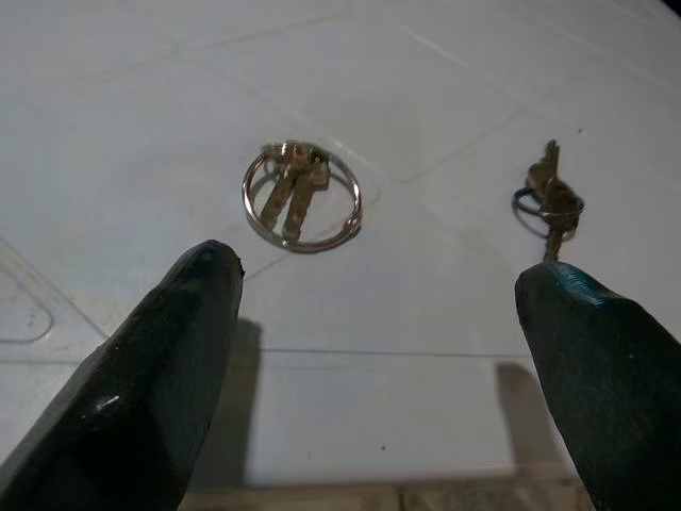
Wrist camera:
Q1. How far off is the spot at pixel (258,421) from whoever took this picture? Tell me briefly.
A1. About 108 millimeters from the camera.

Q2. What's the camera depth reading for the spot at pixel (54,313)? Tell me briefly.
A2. 112 millimeters.

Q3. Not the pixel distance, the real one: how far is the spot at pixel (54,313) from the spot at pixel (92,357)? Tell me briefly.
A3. Straight line: 57 millimeters.

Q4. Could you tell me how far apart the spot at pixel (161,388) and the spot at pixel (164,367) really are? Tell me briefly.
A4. 3 millimeters or so.

